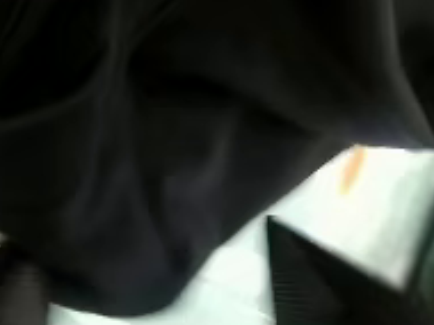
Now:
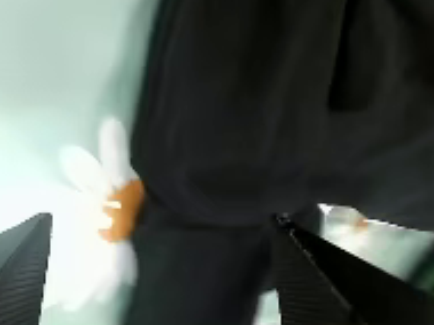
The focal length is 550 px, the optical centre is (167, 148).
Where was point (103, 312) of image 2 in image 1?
out of view
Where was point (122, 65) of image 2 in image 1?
out of view
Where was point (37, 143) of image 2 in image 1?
out of view
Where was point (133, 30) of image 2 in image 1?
out of view
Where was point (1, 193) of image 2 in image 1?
out of view
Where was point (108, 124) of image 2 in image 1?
out of view
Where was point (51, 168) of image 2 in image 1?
out of view
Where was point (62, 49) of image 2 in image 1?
out of view
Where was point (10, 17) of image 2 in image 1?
out of view
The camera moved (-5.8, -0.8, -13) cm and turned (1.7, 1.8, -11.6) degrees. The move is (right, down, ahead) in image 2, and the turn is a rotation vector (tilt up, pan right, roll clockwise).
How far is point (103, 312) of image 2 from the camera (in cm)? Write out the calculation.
In image 1: out of view, so can't triangulate
Depth: about 29.9 cm
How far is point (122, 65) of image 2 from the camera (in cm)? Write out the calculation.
In image 1: out of view, so can't triangulate
Depth: about 21.8 cm
